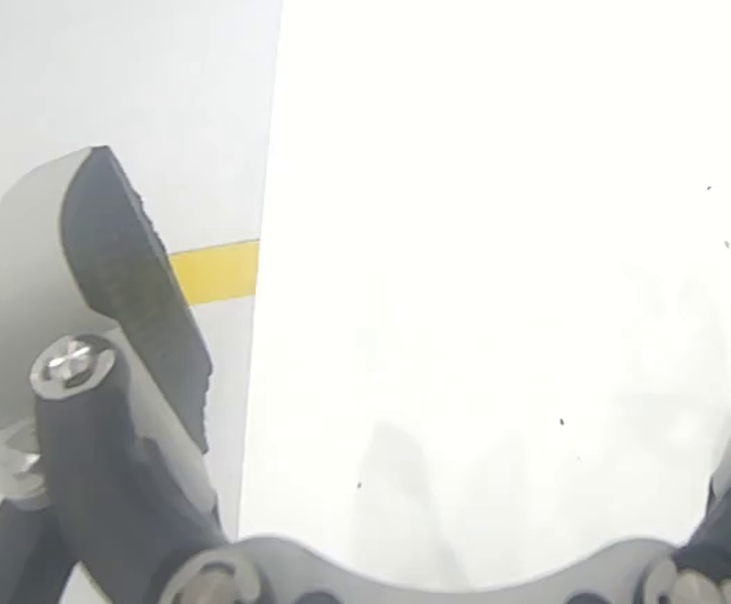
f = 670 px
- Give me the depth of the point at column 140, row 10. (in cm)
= 151.2
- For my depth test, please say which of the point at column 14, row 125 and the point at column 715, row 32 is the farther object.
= point at column 14, row 125
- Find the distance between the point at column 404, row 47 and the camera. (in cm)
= 31.1
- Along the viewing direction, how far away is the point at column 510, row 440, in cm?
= 22.9
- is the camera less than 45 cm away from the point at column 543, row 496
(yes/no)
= yes
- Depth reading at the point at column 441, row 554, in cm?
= 22.5
